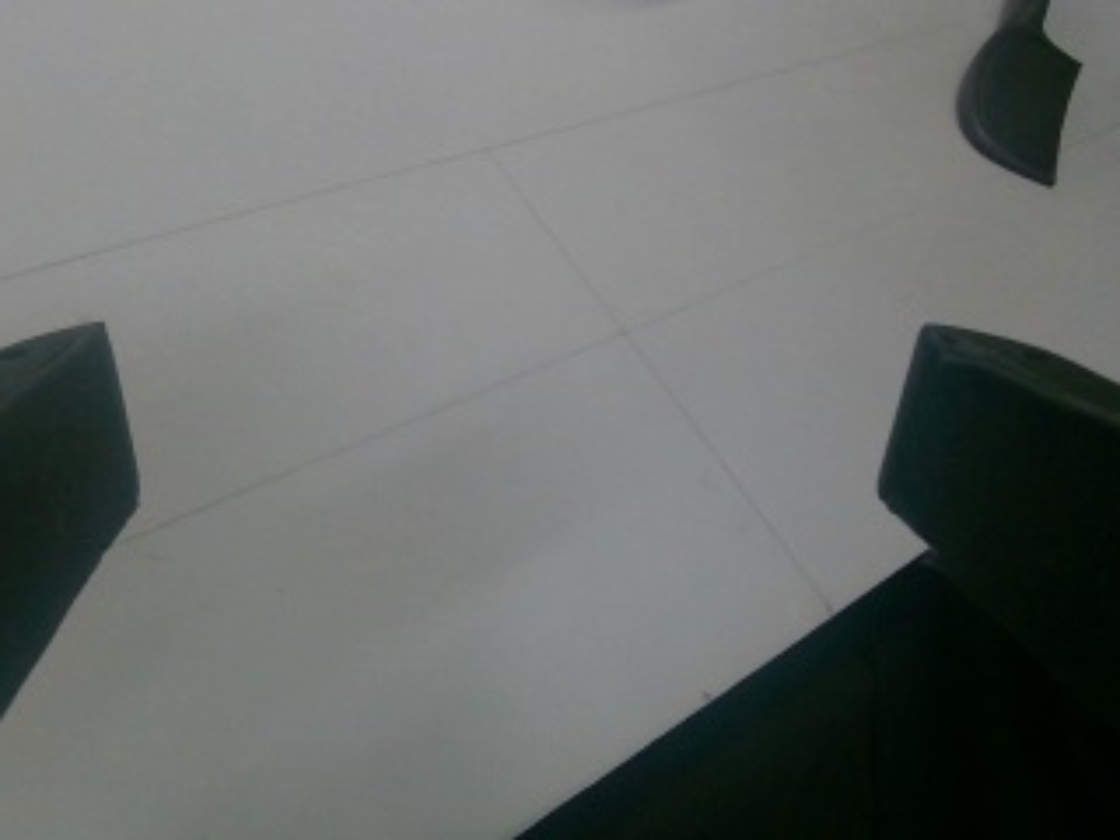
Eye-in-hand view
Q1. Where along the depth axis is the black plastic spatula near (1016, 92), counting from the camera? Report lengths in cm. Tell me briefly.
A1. Looking through the camera, the black plastic spatula near (1016, 92) is about 36.6 cm away.

